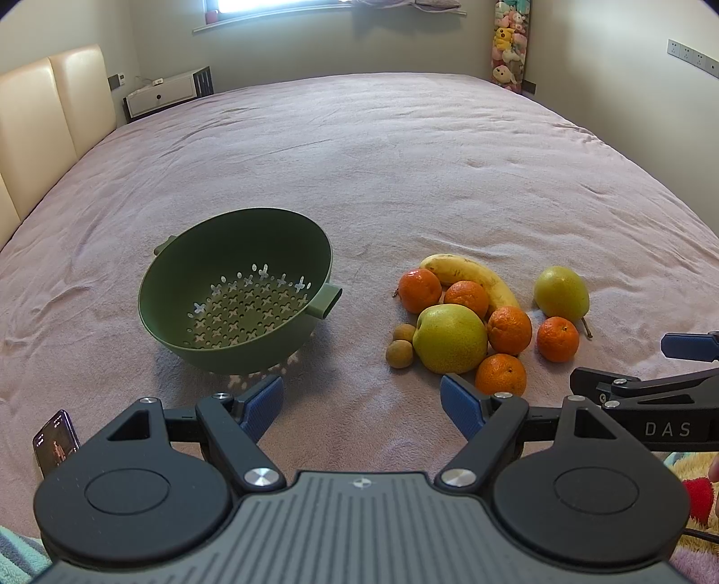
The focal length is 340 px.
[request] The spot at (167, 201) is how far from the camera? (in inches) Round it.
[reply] 22 in
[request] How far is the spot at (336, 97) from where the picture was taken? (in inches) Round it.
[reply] 40 in
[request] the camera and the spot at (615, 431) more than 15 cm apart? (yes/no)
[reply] no
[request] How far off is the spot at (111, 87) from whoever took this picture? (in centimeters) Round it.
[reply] 121 cm
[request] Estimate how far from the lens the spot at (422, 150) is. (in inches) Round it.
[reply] 26 in
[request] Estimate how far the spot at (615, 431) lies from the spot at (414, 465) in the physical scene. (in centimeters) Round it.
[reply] 21 cm
